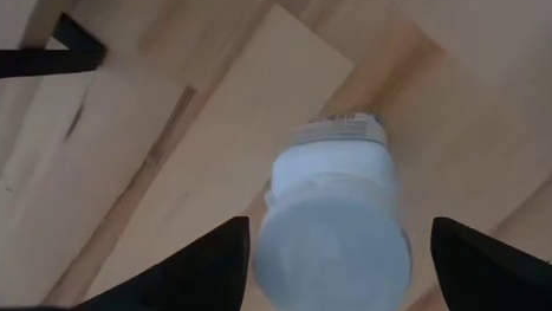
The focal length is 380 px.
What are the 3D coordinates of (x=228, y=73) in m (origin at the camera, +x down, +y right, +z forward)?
(-0.035, -0.020, 0.170)

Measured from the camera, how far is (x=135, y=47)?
17.7 centimetres

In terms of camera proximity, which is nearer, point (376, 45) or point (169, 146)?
point (376, 45)

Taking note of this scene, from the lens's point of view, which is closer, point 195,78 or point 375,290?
point 375,290

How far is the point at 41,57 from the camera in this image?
0.480ft

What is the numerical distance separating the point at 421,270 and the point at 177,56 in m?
0.148

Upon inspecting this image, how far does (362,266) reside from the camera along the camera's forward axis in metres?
0.090

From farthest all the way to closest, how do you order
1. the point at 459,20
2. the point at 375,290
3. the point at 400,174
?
1. the point at 400,174
2. the point at 459,20
3. the point at 375,290

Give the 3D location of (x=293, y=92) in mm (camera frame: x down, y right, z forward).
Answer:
(-27, 8, 166)

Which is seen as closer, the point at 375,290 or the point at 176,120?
the point at 375,290

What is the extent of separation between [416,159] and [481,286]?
0.091 metres

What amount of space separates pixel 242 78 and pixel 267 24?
25mm

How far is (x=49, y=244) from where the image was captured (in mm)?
219

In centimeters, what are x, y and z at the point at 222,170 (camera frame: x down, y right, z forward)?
(0.7, -2.5, 18.3)

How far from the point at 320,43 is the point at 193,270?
4.50 inches

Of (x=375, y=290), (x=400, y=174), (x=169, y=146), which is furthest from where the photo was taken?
(x=169, y=146)

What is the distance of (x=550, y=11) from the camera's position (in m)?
0.136

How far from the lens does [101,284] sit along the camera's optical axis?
0.219m

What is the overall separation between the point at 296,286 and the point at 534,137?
122mm

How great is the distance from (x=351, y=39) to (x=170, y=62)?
7.9cm

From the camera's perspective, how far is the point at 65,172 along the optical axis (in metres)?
0.203

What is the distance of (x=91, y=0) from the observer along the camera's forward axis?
175 millimetres

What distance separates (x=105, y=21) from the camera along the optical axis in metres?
0.176
